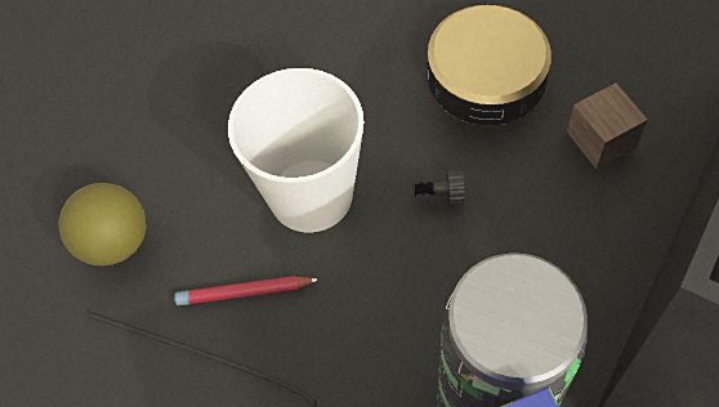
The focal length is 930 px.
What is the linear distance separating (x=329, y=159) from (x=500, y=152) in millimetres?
117

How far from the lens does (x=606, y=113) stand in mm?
600

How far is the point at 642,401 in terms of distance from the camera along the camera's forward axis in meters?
0.457

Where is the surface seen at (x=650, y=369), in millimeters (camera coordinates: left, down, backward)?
(-134, 76, -420)

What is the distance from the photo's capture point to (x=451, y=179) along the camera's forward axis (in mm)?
596

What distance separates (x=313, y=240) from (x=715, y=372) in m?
0.288

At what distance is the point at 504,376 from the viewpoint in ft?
1.344

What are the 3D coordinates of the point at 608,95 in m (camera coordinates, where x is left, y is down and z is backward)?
(-0.166, -0.072, -0.606)

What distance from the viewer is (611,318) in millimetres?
570

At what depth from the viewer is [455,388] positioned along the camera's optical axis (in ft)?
1.495

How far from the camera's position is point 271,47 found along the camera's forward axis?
682 millimetres

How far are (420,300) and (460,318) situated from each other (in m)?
0.161

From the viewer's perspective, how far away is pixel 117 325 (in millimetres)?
584
